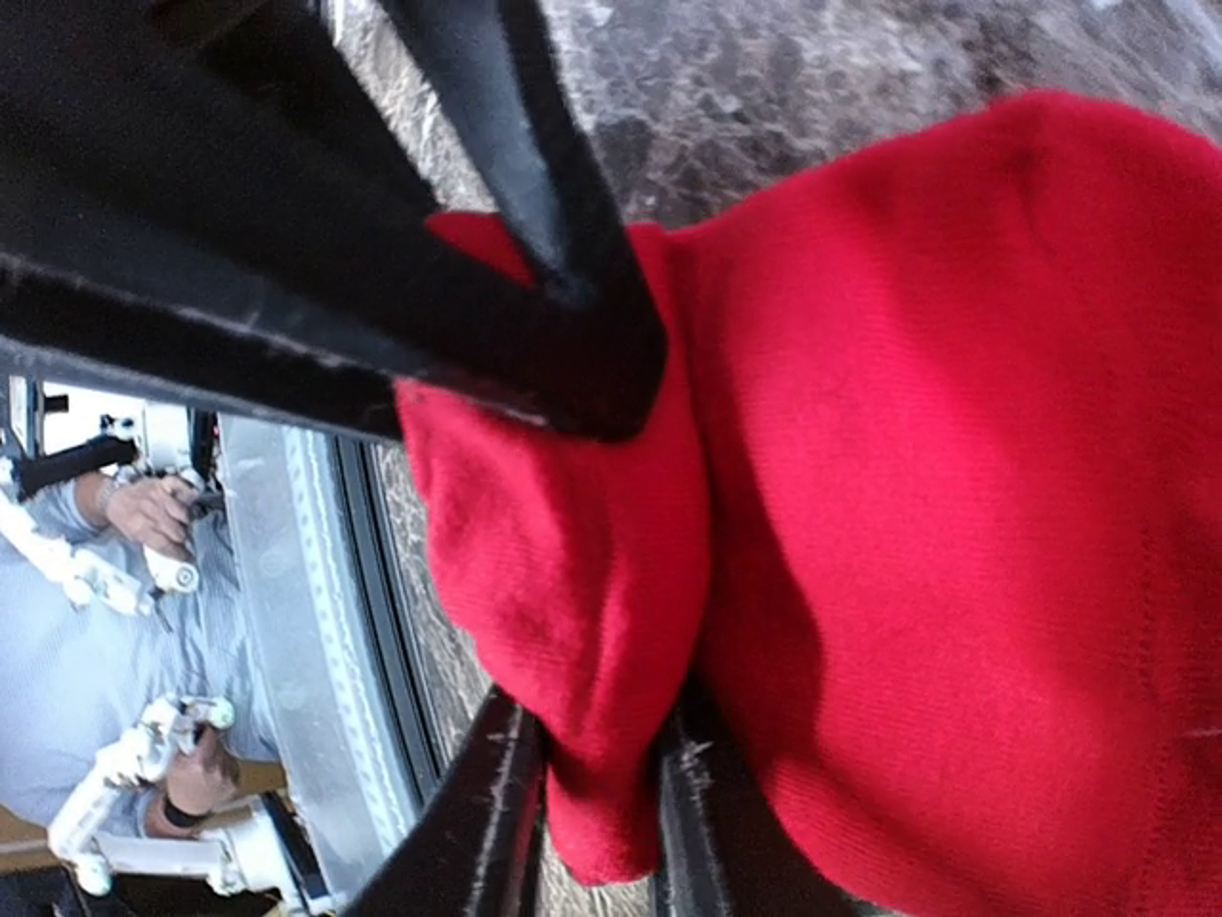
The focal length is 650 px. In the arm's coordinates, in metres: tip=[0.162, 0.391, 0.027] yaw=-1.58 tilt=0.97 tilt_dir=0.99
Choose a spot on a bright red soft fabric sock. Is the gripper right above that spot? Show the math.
Bright red soft fabric sock: at (913, 505)
Where the gripper would land: (642, 677)
Offset right in the picture ≈ 0.035 m
Offset up in the picture ≈ 0.029 m
Picture right, in the arm's axes = (cos(yaw), sin(yaw)) = (cos(-1.58), sin(-1.58)) = (-0.009, -1.000)
Picture up, in the arm's axes = (-sin(yaw), cos(yaw)) = (1.000, -0.009)
Move = offset right × picture right + offset up × picture up = 0.035 × (-0.009, -1.000) + 0.029 × (1.000, -0.009) = (0.029, -0.035) m
Target = tip + move = (0.162, 0.391) + (0.029, -0.035) = (0.191, 0.356) m
Length of the move = √(0.029² + (-0.035)²) = 0.045 m
Lined up (within 0.02 m)? 0.045 ≥ 0.02, so no
